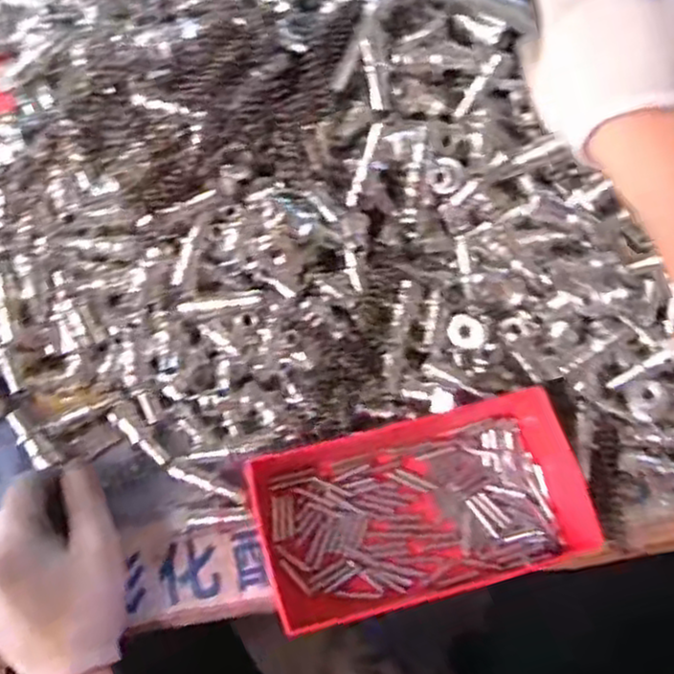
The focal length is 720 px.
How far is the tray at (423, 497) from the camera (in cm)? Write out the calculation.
Endpoints: (262, 553), (582, 469)
Physical span ≈ 20.5 cm
Span in pixels = √((582 − 262)² + (553 − 469)²) = 331 px
Distance = focal length × physical span ÷ span in pixels = 720 × 20.5 ÷ 331 = 44.6 cm
